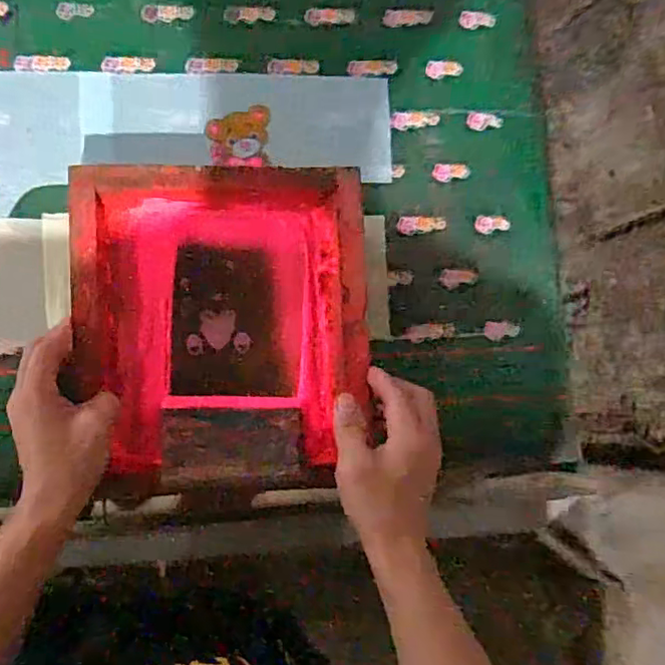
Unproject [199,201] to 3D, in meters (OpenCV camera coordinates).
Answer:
(-0.118, -0.109, 0.506)

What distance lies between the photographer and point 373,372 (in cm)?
51.2

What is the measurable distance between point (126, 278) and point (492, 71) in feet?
1.333

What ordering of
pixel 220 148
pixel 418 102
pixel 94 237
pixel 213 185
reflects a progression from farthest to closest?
pixel 418 102, pixel 220 148, pixel 213 185, pixel 94 237

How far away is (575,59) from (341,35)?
80.8cm

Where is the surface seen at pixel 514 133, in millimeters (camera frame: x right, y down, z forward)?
(160, -187, 643)

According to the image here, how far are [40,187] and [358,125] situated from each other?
0.300 m

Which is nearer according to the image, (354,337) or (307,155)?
(354,337)

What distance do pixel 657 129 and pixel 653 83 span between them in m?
0.074

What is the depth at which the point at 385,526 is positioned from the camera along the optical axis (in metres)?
0.438

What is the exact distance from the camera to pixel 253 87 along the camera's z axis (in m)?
0.577

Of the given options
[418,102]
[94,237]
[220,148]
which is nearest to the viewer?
[94,237]

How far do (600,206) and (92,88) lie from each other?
1.040 m

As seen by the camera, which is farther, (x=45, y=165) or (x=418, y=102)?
(x=418, y=102)

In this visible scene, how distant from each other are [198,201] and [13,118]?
185 millimetres

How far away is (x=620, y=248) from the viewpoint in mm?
1280

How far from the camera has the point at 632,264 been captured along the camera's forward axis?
1263 millimetres

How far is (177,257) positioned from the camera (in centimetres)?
51.1

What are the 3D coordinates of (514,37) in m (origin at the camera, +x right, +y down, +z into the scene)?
(0.161, -0.282, 0.656)

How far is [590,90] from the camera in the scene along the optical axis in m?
1.263

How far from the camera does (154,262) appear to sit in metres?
0.503

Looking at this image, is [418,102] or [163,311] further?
[418,102]

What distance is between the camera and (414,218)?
1.990ft
